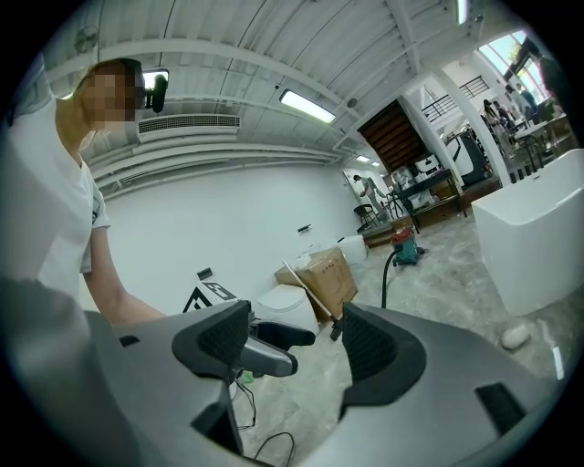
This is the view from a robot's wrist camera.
Going straight from the surface at (392, 221) to the surface at (182, 285) covers 3.97 metres.
The distance from the camera to the surface at (193, 126) is 1.16 metres.
From the viewpoint of this photo, the surface at (182, 285) is 1.30 metres away.
The estimated depth of the surface at (254, 227) from the camera is 2.06 metres.
The estimated distance from the surface at (193, 126) to the surface at (359, 133) is 3.75 metres.
The straight-line distance between the surface at (254, 227) and the surface at (233, 130) is 1.45 metres.
Seen from the camera, the surface at (184, 272) lies at a depth of 1.36 metres.
Relative to the camera, the surface at (392, 221) sits at a depth of 2.77 metres.
